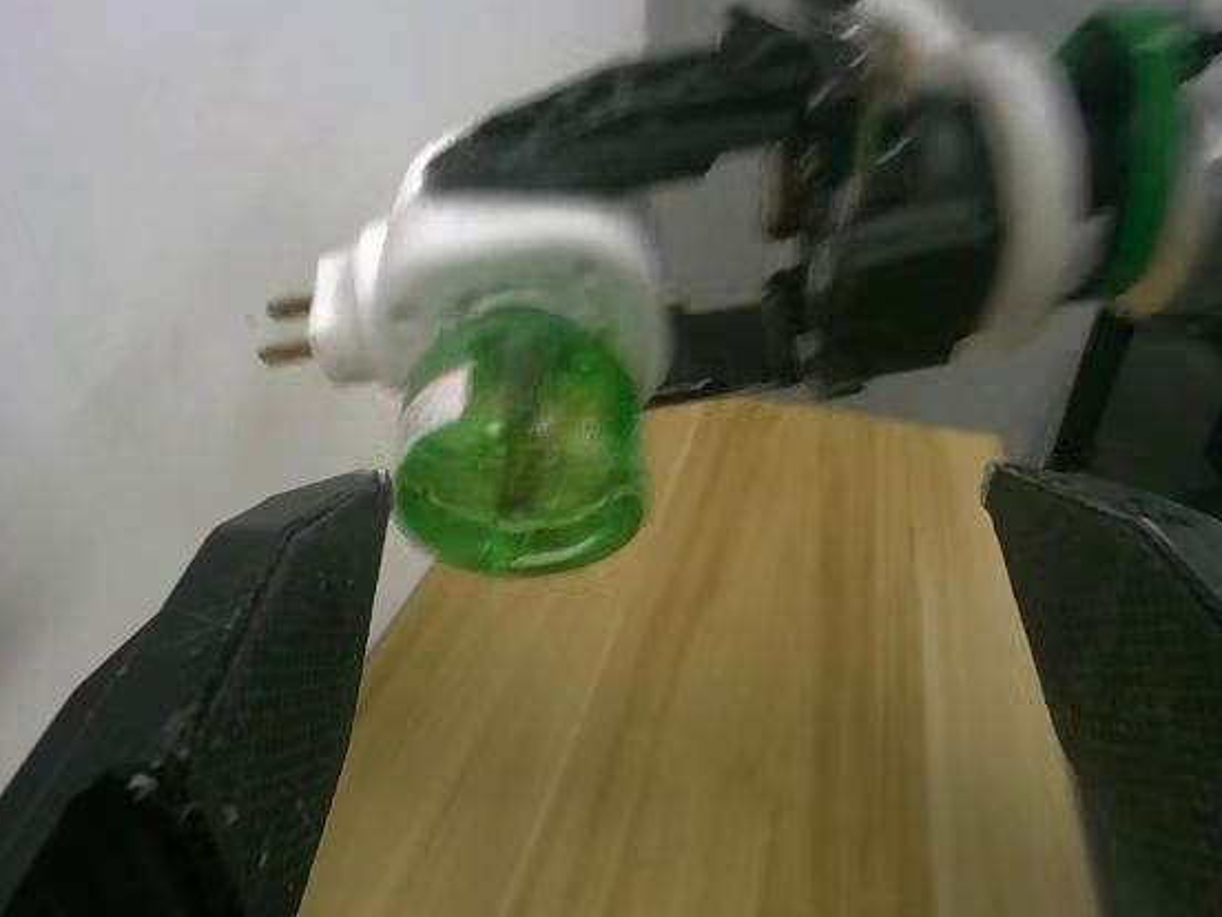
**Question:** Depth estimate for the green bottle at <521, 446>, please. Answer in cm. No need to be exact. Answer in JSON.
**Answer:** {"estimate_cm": 12}

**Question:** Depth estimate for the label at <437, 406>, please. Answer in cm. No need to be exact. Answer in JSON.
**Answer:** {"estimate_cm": 12}

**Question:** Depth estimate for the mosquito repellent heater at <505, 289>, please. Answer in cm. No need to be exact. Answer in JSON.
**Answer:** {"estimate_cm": 13}

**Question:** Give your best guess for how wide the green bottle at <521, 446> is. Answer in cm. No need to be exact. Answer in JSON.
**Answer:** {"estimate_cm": 3}

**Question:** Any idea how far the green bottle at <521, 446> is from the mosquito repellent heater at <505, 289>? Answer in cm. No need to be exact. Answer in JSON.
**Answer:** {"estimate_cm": 3}

